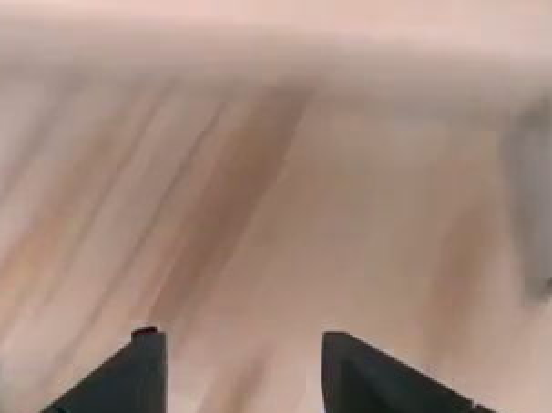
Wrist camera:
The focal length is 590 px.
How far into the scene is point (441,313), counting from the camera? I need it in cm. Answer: 32.4 centimetres.
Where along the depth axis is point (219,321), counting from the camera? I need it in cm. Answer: 31.3 centimetres.
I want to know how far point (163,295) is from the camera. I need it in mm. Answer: 318 millimetres.
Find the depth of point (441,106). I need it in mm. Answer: 401 millimetres.
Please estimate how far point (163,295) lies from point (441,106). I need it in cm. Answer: 21.7 centimetres.
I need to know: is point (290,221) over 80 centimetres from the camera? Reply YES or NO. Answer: NO.
